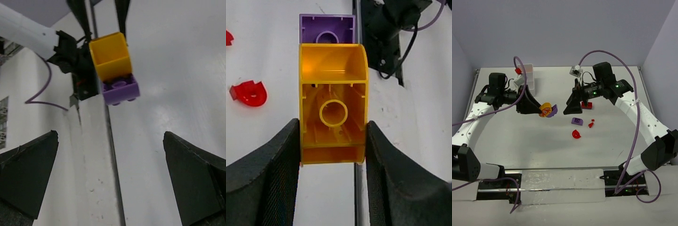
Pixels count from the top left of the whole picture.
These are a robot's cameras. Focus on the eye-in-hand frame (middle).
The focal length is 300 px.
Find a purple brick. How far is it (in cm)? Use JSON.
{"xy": [327, 27], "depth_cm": 16.8}
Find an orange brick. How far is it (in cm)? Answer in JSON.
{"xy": [331, 102], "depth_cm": 14.0}
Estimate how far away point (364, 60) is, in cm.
14.3
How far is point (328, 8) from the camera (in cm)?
61.7
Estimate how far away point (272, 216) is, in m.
0.088
